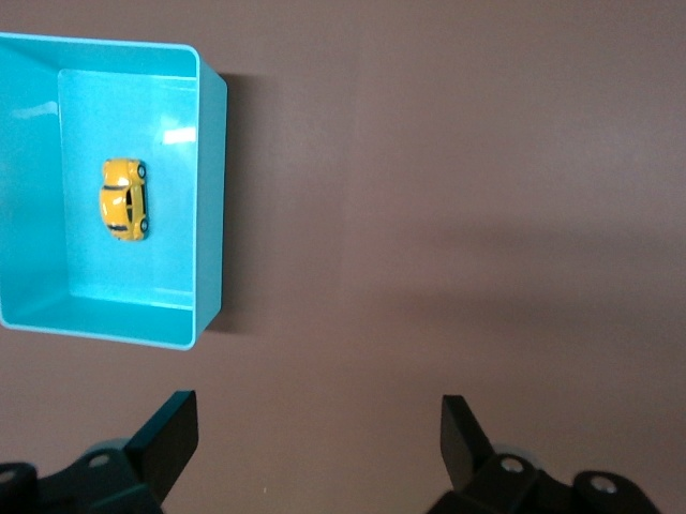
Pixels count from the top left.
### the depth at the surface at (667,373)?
Roughly 52.7 cm.

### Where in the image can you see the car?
(123,199)

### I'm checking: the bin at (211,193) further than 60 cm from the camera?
No.

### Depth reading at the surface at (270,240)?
Maybe 53.9 cm.

